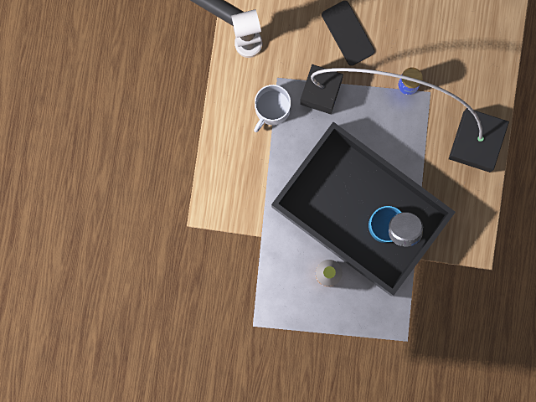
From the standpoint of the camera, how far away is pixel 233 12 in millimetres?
3843

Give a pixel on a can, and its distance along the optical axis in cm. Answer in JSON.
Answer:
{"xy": [405, 229], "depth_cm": 415.2}

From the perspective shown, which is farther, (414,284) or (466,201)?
(414,284)

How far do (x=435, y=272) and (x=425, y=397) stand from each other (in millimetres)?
376

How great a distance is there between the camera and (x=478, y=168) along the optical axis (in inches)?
168.78

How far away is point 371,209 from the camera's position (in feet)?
14.069

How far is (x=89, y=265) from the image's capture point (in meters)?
5.063

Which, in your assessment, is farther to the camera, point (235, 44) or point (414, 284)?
point (414, 284)

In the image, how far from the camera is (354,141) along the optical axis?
418.3cm

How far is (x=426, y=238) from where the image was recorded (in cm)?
428.1

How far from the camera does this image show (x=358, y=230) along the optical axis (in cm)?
428.5

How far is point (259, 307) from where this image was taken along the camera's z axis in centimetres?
428.0

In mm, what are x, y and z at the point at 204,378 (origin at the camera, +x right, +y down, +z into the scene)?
(-191, 534, 5036)

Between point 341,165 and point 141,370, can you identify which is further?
point 141,370

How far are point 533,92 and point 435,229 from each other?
1.019 m

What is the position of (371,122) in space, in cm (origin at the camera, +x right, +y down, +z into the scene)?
(26.6, -20.2, 430.6)

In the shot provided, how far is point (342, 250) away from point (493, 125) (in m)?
0.500

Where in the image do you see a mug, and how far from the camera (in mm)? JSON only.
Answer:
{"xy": [271, 105], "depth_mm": 4309}

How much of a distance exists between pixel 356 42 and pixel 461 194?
0.478m
